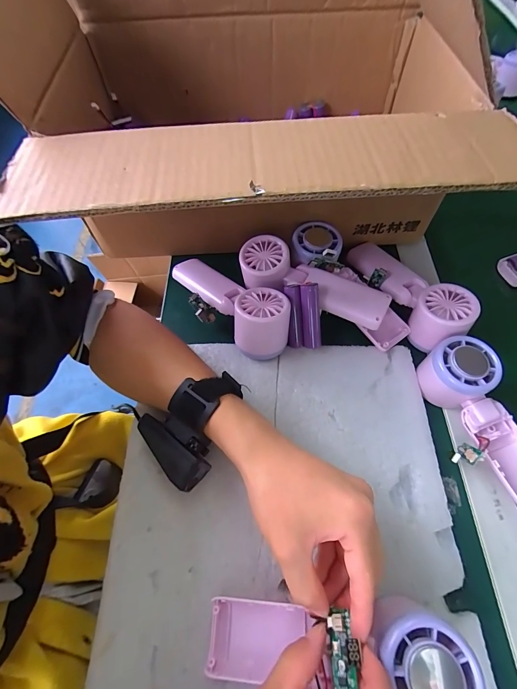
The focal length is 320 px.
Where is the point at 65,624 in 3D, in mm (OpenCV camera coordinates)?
(-198, 287, 322)

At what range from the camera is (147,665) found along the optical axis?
22.4 centimetres

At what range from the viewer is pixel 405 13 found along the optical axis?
1.266ft

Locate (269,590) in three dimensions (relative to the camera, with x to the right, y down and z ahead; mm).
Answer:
(8, 190, 244)

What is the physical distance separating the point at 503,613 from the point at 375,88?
62.2 cm

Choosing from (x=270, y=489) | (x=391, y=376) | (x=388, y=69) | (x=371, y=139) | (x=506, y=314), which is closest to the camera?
(x=270, y=489)

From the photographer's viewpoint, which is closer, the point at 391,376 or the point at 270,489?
the point at 270,489

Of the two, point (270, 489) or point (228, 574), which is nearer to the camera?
point (270, 489)

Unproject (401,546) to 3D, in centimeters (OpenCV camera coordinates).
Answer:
(11.6, 16.4, 25.6)

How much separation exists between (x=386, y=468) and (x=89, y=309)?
0.31m

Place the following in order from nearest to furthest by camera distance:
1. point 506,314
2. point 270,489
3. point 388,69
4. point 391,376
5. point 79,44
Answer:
point 270,489
point 391,376
point 79,44
point 388,69
point 506,314

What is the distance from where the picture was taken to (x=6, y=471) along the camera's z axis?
0.26 m

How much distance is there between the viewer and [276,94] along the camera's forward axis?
459mm

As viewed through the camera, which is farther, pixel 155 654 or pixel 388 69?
pixel 388 69

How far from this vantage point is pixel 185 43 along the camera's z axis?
385 mm

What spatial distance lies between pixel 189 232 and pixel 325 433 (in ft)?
0.86

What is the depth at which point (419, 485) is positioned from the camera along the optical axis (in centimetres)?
27.6

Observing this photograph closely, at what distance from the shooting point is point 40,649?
0.30 metres

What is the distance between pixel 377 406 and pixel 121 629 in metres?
0.27

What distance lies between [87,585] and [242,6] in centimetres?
69.3

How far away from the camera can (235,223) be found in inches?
13.72

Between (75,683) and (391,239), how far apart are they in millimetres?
587

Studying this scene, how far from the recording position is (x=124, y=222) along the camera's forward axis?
342 mm
